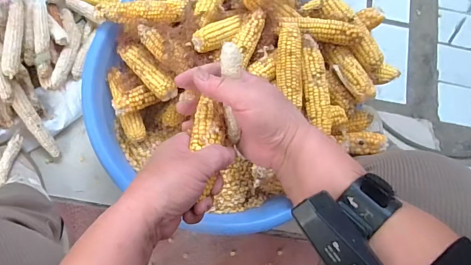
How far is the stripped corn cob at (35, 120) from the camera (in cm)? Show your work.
Edges: (10, 81), (58, 157)
Real size ≈ 17.8 cm
Size in the image = √((58 - 10)² + (157 - 81)²) = 90 px
Focal length ≈ 350 px
Distance = focal length · real size / size in the image = 350 · 17.8 / 90 = 69.2 cm
